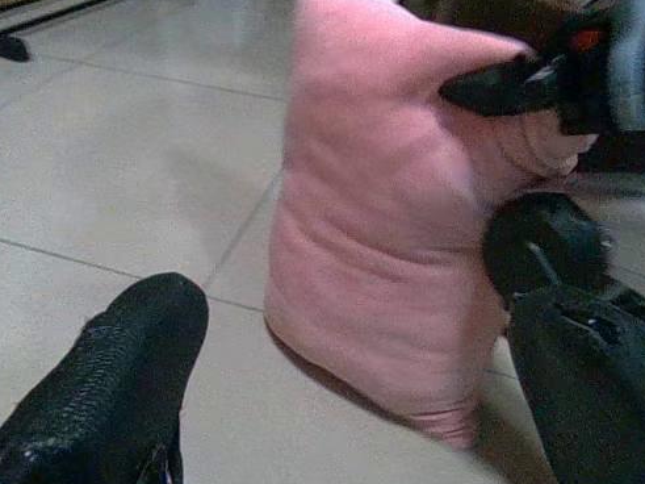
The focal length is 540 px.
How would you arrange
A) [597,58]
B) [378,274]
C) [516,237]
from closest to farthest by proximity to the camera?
[597,58] < [516,237] < [378,274]

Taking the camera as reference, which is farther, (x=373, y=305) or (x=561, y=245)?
(x=373, y=305)

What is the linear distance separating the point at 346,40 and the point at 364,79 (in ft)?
0.13

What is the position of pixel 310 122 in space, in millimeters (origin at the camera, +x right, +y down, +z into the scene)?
(-10, -106, 484)

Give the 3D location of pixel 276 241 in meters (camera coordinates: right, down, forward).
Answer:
(-0.049, -0.001, 0.578)

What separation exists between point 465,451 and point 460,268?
0.710 feet

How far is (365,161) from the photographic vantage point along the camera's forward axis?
451 mm

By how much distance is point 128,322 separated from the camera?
7.4cm

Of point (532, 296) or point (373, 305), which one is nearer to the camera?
point (532, 296)

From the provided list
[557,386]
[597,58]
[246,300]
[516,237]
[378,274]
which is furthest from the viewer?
[246,300]

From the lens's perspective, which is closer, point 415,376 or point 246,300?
point 415,376

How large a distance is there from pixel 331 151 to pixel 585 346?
412 millimetres

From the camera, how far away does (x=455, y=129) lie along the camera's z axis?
403mm

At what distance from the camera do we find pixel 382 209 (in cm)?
45.7

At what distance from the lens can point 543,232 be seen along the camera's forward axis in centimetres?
35.5

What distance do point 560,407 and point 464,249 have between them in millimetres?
368

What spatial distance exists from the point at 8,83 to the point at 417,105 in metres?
0.95

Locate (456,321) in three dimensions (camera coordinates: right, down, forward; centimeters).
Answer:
(11.8, 7.0, 47.5)

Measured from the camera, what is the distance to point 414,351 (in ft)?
1.66

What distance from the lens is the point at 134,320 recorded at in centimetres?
7.5

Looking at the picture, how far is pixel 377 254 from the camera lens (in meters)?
0.48

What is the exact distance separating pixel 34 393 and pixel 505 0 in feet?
1.69

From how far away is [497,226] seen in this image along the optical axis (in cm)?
39.2
